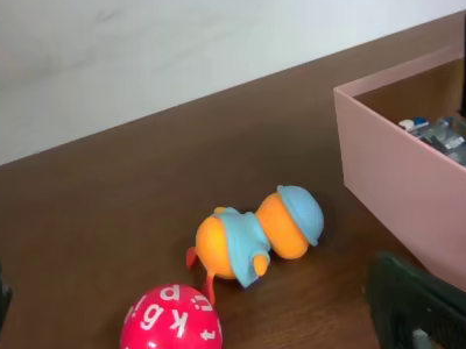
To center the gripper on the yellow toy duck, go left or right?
Right.
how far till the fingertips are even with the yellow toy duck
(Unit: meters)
0.15 metres.
